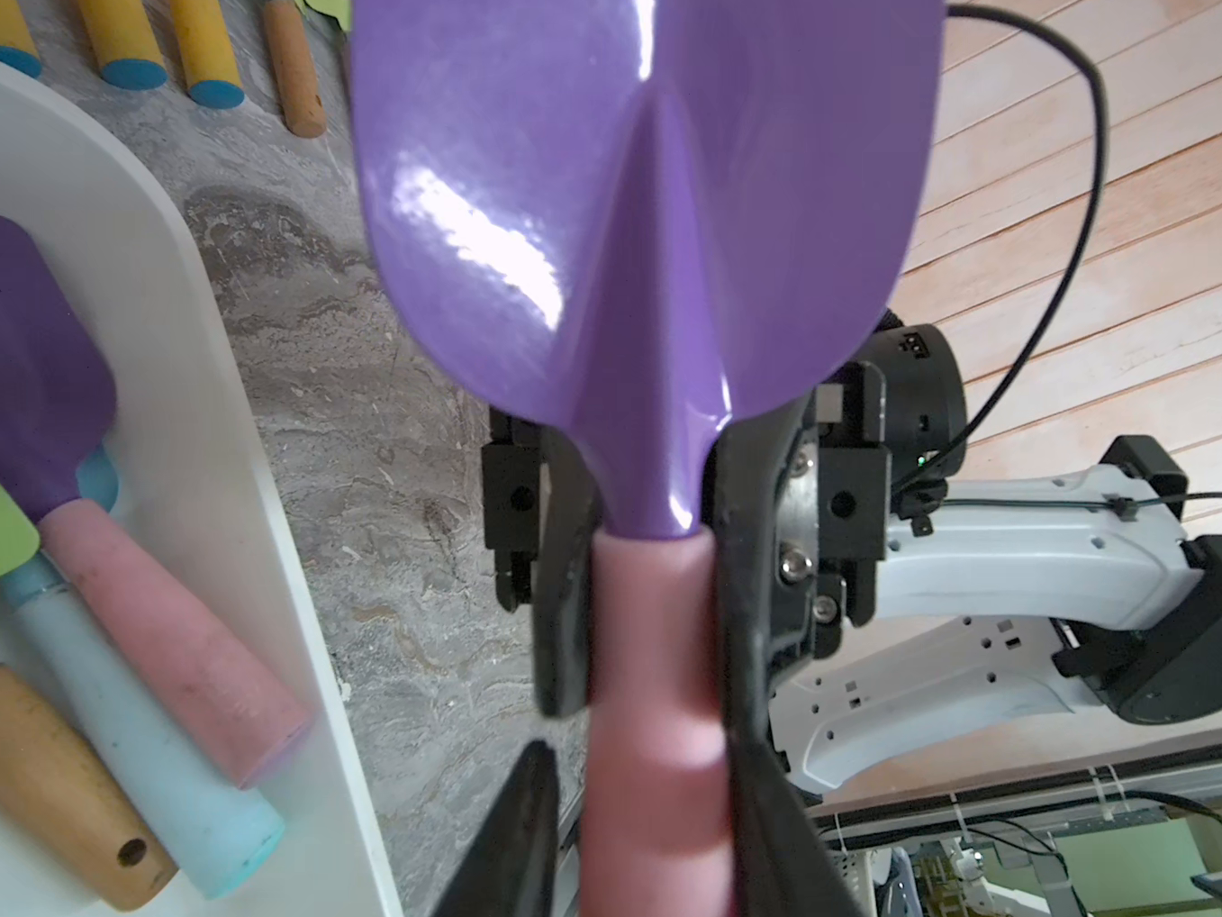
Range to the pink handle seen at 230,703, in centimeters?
18.2 cm

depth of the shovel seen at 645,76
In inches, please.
2.8 in

